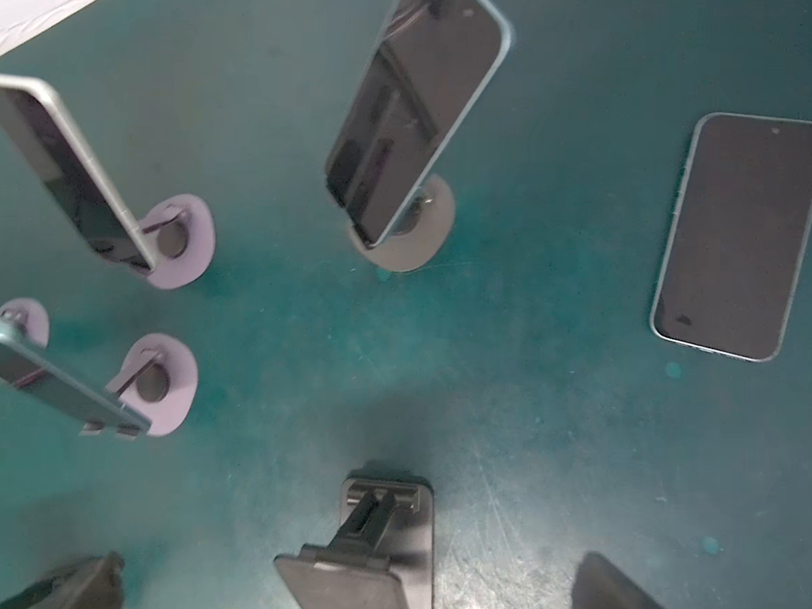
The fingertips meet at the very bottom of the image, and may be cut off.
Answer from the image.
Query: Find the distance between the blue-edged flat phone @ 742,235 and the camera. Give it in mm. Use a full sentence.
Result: The distance between the lens and the blue-edged flat phone @ 742,235 is 303 millimetres.
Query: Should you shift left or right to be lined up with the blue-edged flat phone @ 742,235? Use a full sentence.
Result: Relative to the gripper, the blue-edged flat phone @ 742,235 is on the right.
